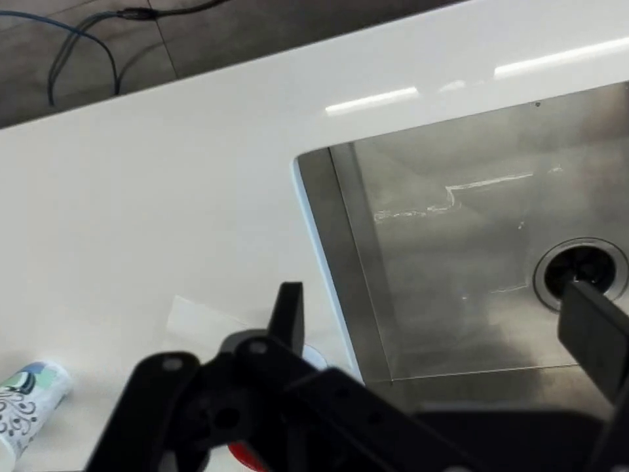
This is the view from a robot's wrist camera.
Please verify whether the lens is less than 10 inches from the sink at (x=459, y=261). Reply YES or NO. NO
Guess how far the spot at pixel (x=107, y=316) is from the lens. It's 22.4 inches away.
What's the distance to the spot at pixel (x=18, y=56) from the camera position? It's about 54.4 inches away.
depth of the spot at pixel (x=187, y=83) 16.9 inches, roughly.
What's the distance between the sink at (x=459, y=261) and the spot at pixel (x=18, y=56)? The distance is about 53.6 inches.
